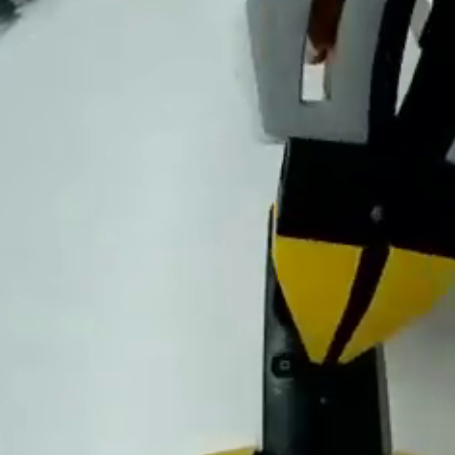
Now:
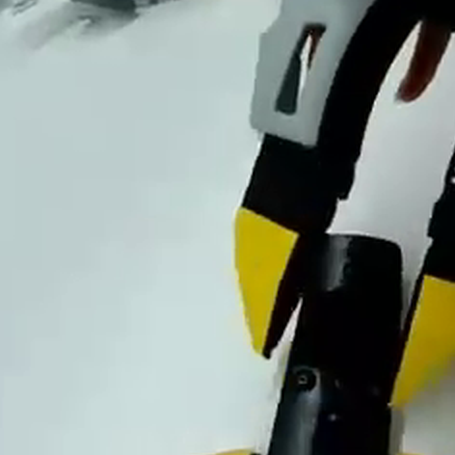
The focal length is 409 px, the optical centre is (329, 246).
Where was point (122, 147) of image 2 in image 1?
[37, 154]
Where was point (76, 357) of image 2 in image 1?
[58, 386]
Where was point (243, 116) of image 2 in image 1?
[151, 88]
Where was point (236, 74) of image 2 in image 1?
[133, 47]
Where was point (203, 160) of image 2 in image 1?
[122, 144]
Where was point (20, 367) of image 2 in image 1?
[8, 415]
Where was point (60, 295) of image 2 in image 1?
[22, 328]
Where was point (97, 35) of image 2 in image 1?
out of view
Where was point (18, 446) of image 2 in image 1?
out of view
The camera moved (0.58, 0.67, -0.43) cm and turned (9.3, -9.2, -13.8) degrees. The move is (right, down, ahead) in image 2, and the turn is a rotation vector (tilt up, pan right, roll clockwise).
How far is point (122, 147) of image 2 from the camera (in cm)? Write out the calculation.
Match in image 1: (37, 154)
Lens distortion: too large to triangulate
Depth ≈ 24.5 cm
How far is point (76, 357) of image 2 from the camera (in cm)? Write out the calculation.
Match in image 1: (58, 386)
Lens distortion: too large to triangulate
Depth ≈ 15.2 cm
